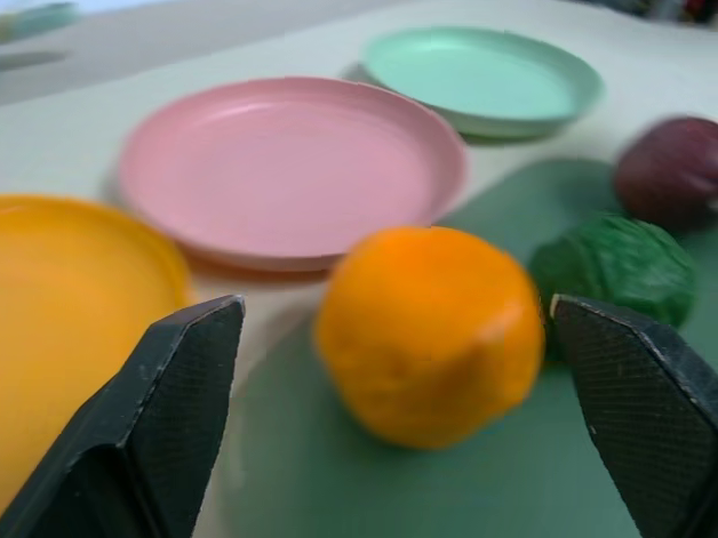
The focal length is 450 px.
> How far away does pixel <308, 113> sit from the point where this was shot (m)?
Around 0.33 m.
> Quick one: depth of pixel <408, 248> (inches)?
Around 6 in.
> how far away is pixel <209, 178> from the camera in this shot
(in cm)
Around 26 cm.
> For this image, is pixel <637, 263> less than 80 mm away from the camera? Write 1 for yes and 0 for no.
0
